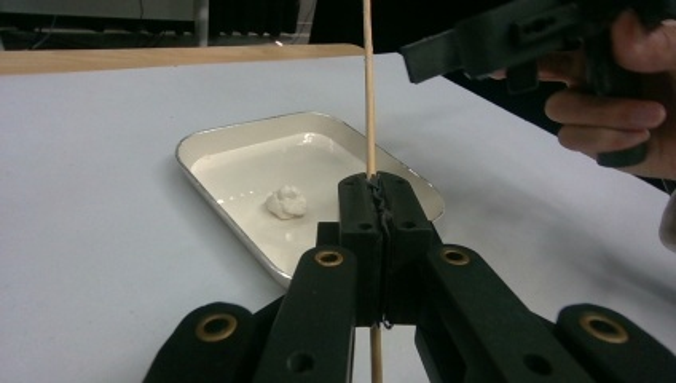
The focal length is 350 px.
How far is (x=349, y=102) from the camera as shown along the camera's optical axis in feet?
1.305

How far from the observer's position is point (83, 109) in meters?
0.262

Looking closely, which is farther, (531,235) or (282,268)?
(531,235)

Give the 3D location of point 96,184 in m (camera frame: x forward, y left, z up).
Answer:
(0.209, 0.147, 0.005)

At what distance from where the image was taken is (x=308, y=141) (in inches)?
12.03

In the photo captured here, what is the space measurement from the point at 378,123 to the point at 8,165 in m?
0.300

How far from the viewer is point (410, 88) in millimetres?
490

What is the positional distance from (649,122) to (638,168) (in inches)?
1.64

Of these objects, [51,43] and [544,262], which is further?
[51,43]

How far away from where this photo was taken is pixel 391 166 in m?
0.286

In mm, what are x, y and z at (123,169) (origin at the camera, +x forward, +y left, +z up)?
(224, 140, 14)

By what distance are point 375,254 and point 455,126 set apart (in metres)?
0.383

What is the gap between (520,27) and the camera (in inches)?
5.47

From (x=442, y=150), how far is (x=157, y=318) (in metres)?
0.300

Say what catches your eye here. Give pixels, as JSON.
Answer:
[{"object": "thin wooden skewer", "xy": [369, 78]}]

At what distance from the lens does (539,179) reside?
0.373 metres

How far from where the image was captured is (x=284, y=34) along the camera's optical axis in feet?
7.966

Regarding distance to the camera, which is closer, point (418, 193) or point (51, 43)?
point (418, 193)
